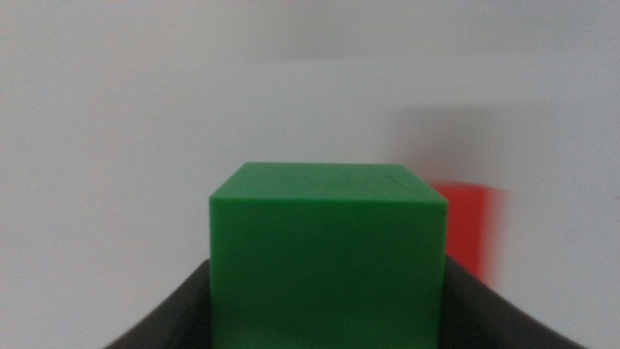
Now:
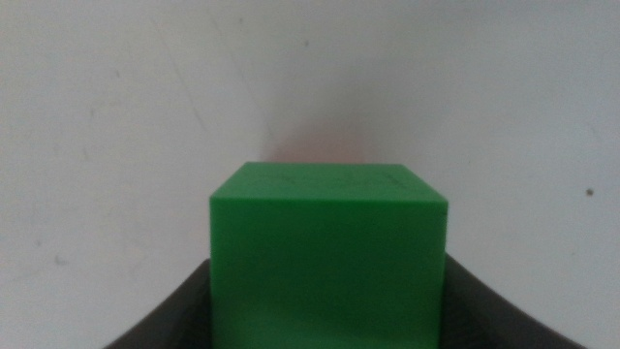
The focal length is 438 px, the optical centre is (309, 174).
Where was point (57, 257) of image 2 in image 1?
hidden
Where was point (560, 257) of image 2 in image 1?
[614, 247]
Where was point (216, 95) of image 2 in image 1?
[357, 126]
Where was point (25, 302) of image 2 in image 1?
hidden
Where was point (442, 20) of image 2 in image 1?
[522, 70]
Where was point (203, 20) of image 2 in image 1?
[349, 72]
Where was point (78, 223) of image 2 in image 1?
hidden
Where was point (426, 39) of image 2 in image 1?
[511, 83]
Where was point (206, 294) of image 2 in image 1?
on the gripper
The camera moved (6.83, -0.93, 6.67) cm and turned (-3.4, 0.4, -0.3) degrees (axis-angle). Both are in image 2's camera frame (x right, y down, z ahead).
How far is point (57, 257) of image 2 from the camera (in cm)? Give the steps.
Same point in image 1: hidden, so can't triangulate
Depth ≈ 19.5 cm
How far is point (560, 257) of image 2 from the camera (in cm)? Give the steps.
Same point in image 1: (614, 247)
Lens distortion: small
Corrected for the turn = (614, 247) rotated by (3.4, -0.4, 0.3) degrees = (607, 222)
Parallax in x = 607 − 560 = 47 px
Pixels from centre = 607 − 309 = 298 px
Depth = (focal length × move right − pixels from centre × move ahead) / parallax = (438 × 6.83 − 298 × 6.67) / 47 = (2991.54 − 1987.66) / 47 = 1003.88 / 47 = 21.4 cm
